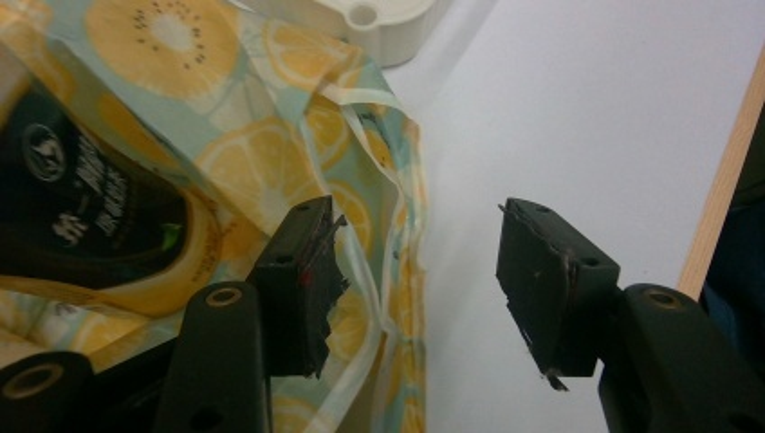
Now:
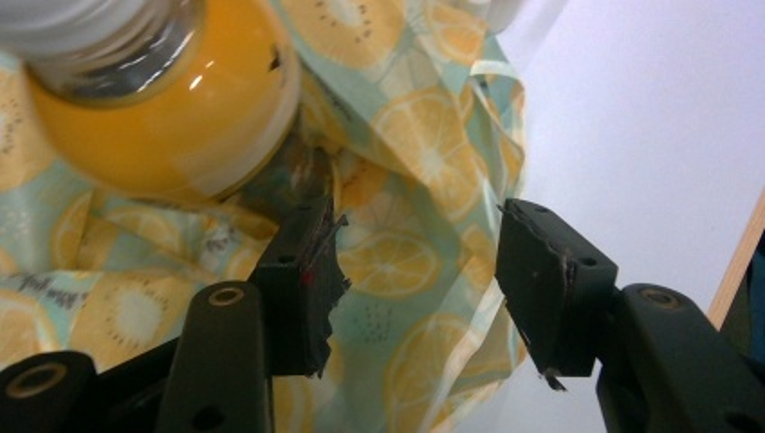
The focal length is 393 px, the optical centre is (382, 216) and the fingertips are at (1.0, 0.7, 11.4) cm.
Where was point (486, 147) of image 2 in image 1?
[366, 186]
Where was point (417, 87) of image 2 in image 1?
[255, 118]
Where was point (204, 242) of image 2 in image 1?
[52, 305]
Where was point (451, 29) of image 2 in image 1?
[295, 52]
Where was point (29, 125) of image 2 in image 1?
out of view
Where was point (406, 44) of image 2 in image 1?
[242, 69]
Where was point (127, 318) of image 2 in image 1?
out of view
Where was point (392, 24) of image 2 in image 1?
[227, 48]
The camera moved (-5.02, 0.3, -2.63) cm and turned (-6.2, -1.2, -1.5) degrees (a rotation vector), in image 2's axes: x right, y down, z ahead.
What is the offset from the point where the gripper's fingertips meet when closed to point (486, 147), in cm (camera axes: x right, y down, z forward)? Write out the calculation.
Match in image 1: (366, 186)
Lens distortion: small
Without the rotation = (366, 186) rotated by (6.2, 1.2, 1.5) degrees = (375, 142)
Disparity in x = 375 − 486 = -111 px
Pixels from centre = 375 − 382 = -7 px
Depth = (focal length × move right − pixels from centre × move ahead) ÷ disparity = (393 × (-5.02) − (-7) × (-2.63)) ÷ (-111) = (-1972.86 − 18.41) ÷ (-111) = -1991.27 ÷ (-111) = 17.9 cm
Right of the camera = (x − centre x) × depth ÷ focal length = (486 − 382) × 17.9 ÷ 393 = 4.7 cm
Down from the camera = (y − centre y) × depth ÷ focal length = (147 − 216) × 17.9 ÷ 393 = -3.1 cm
From the fingertips = (right, down, depth) − fingertips = (4.7, -3.1, 17.9) − (1.0, 0.7, 11.4) = (3.7, -3.8, 6.5) cm
Between the fingers? no
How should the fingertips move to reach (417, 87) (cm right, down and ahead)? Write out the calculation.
Match in image 1: (255, 118)
Lens distortion: small
Without the rotation = (255, 118) rotated by (6.2, 1.2, 1.5) degrees = (263, 69)
Disparity in x = 263 − 417 = -154 px
Pixels from centre = 263 − 382 = -119 px
Depth = (focal length × move right − pixels from centre × move ahead) ÷ disparity = (393 × (-5.02) − (-119) × (-2.63)) ÷ (-154) = (-1972.86 − 312.97) ÷ (-154) = -2285.83 ÷ (-154) = 14.8 cm
Right of the camera = (x − centre x) × depth ÷ focal length = (417 − 382) × 14.8 ÷ 393 = 1.3 cm
Down from the camera = (y − centre y) × depth ÷ focal length = (87 − 216) × 14.8 ÷ 393 = -4.9 cm
From the fingertips = (right, down, depth) − fingertips = (1.3, -4.9, 14.8) − (1.0, 0.7, 11.4) = (0.3, -5.6, 3.4) cm
Between the fingers? no
